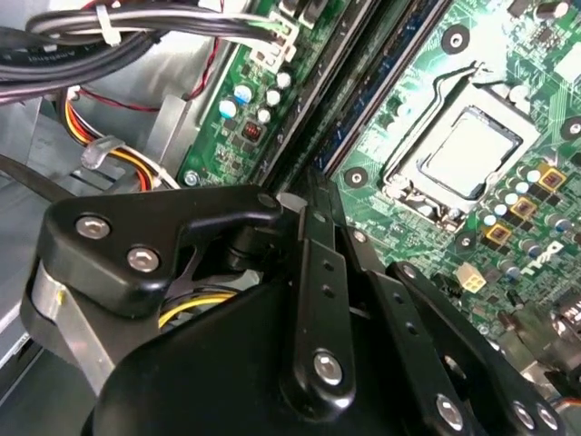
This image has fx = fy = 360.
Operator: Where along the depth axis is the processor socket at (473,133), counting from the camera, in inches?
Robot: That's 6.6 inches.
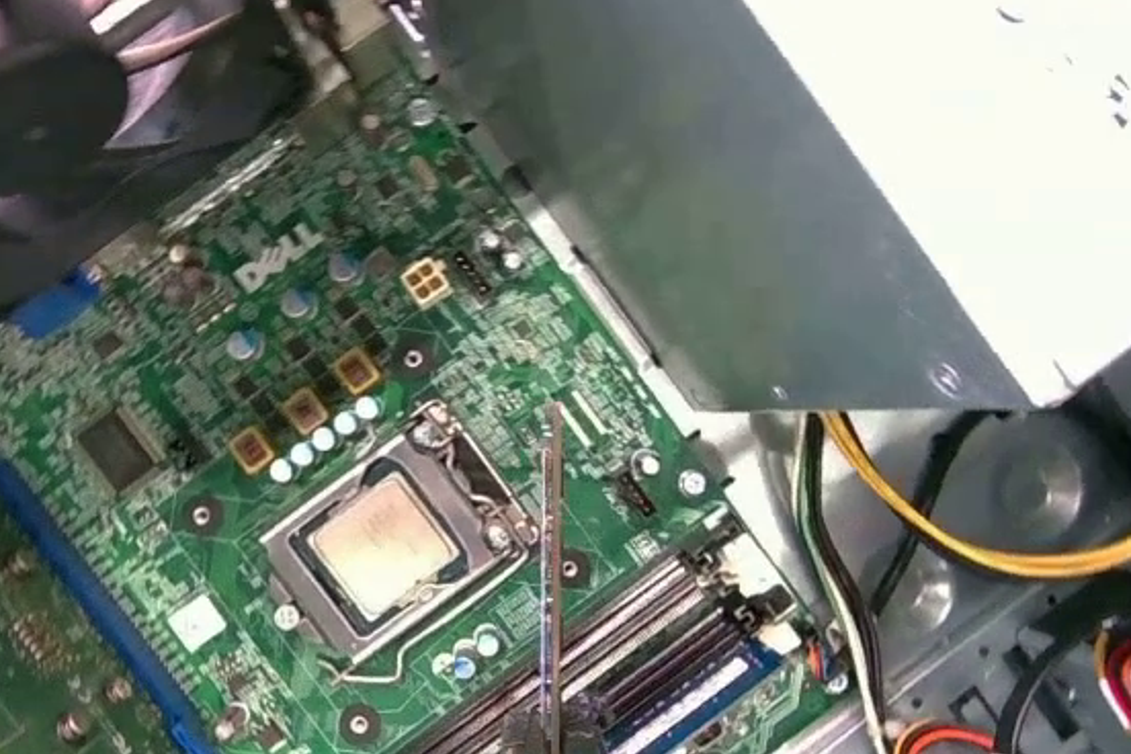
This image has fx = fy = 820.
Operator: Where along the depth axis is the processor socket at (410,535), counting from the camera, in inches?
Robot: That's 8.9 inches.
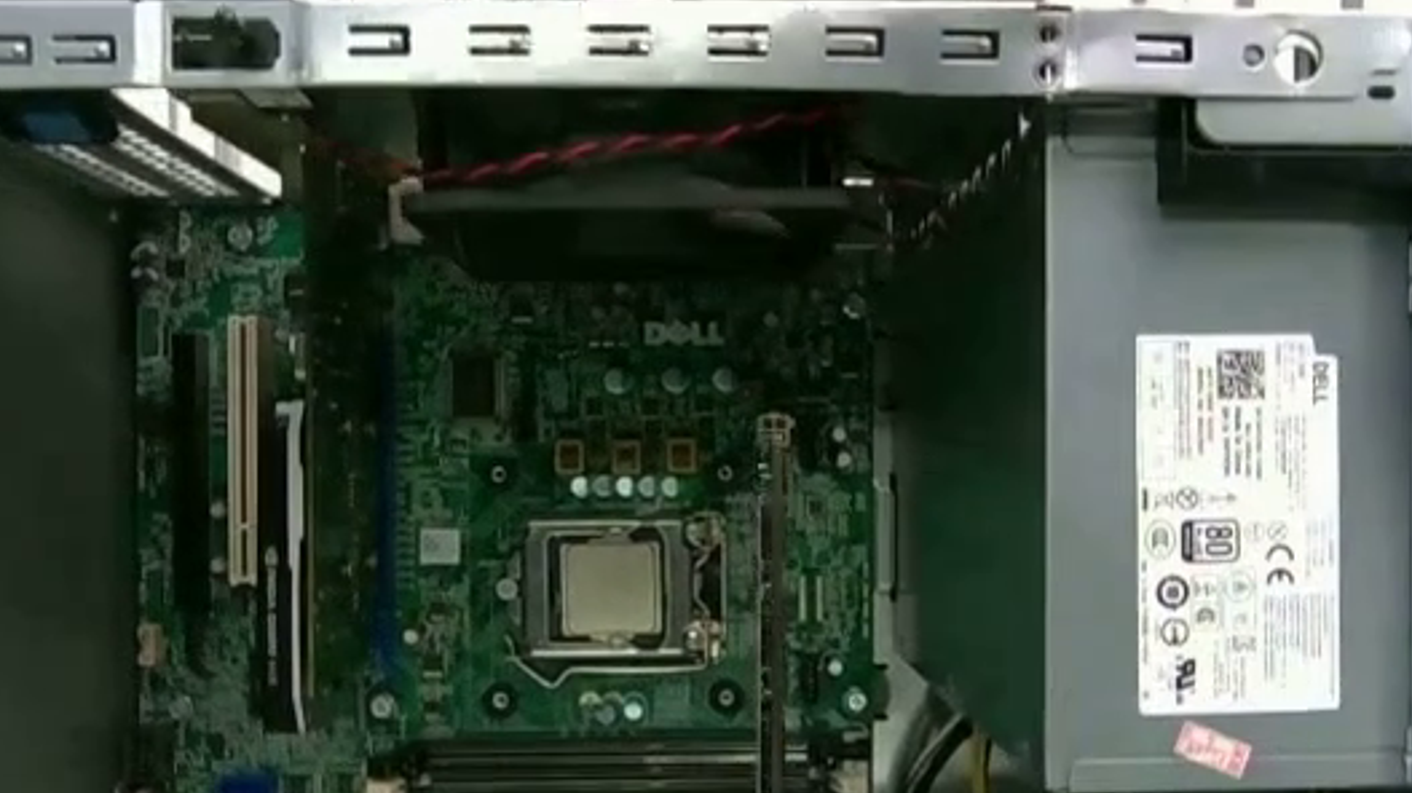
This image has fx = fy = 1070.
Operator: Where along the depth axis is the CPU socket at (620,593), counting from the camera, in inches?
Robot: That's 13.7 inches.
